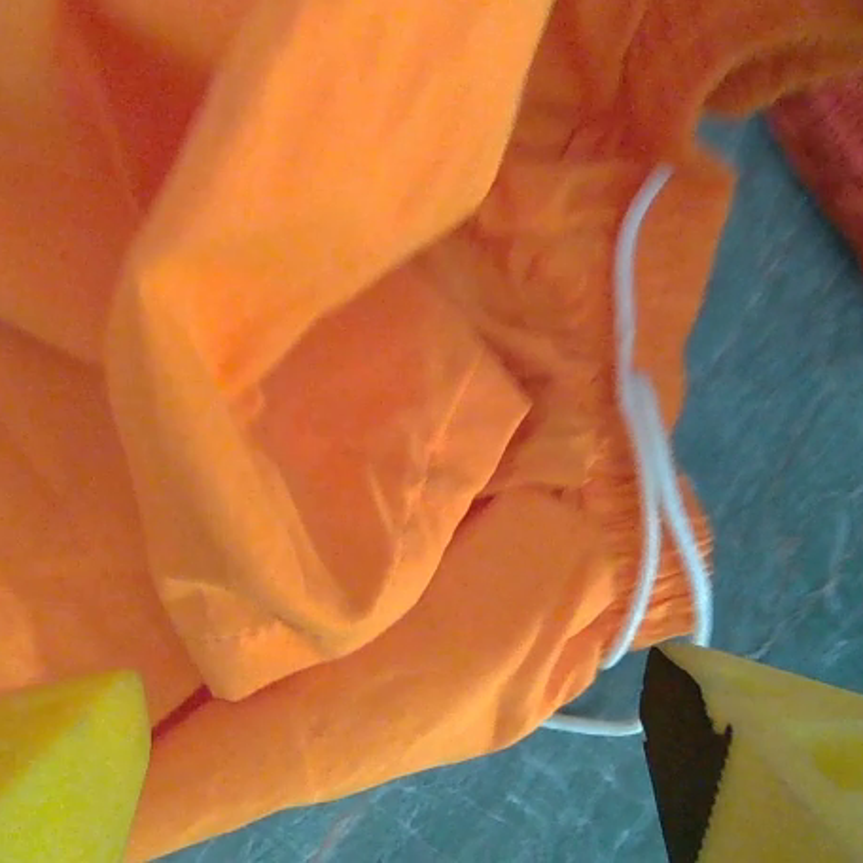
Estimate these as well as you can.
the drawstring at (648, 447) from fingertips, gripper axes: 7.5 centimeters right, 3.2 centimeters down, 12.3 centimeters forward
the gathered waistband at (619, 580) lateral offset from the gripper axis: 6.6 centimeters right
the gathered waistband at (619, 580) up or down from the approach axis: down
